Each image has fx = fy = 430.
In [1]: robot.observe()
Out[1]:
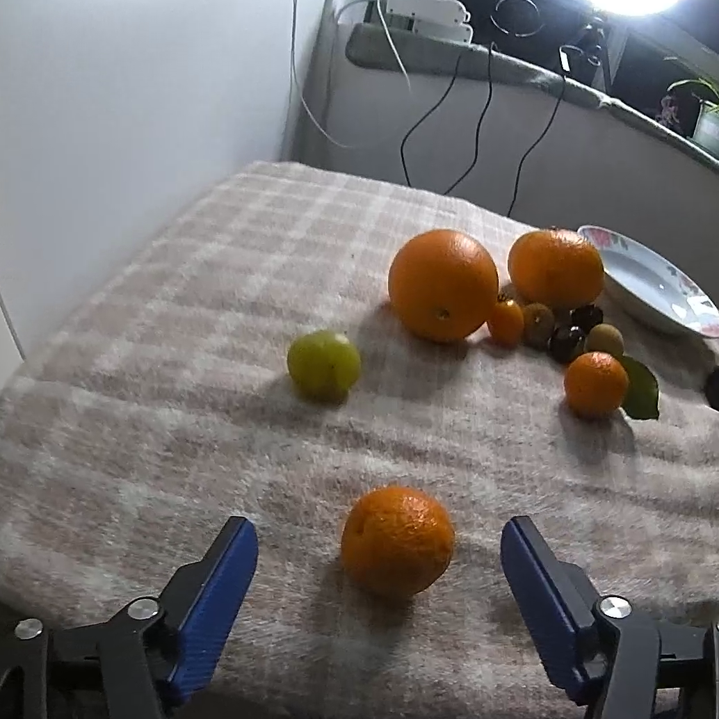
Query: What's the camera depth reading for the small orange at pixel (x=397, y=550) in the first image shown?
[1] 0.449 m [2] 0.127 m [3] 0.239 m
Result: 2
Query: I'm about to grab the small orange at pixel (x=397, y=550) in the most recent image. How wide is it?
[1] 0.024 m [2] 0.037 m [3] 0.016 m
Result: 2
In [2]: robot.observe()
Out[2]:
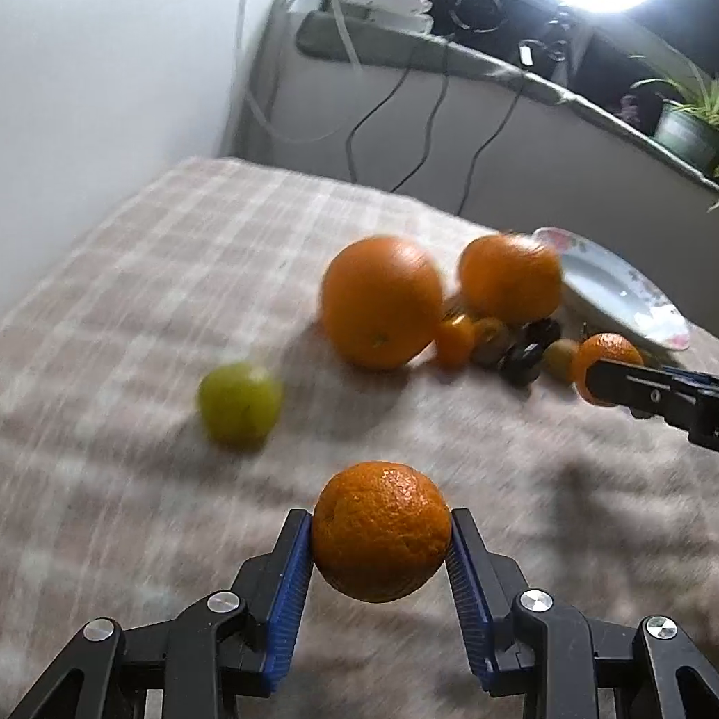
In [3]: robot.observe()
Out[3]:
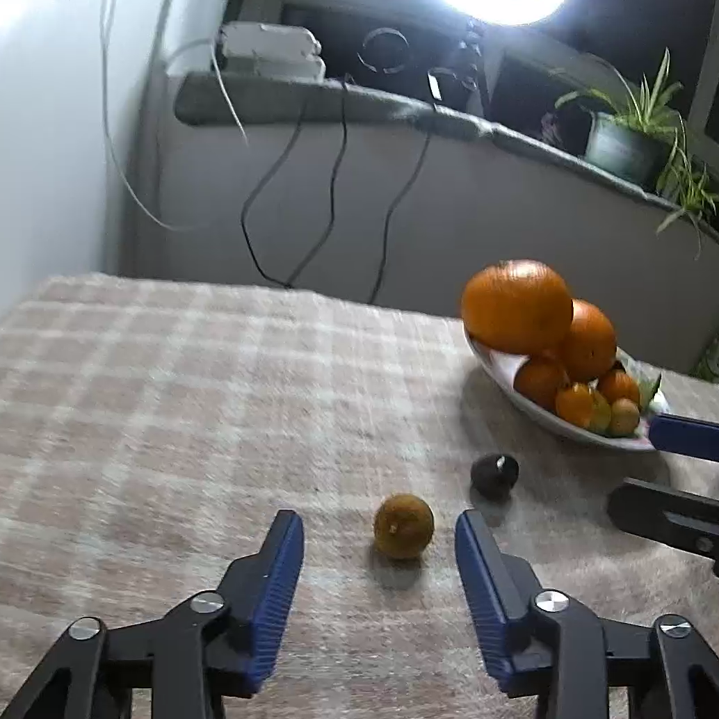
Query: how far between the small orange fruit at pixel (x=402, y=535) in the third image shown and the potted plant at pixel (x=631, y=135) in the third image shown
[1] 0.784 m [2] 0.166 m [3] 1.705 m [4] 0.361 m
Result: 1
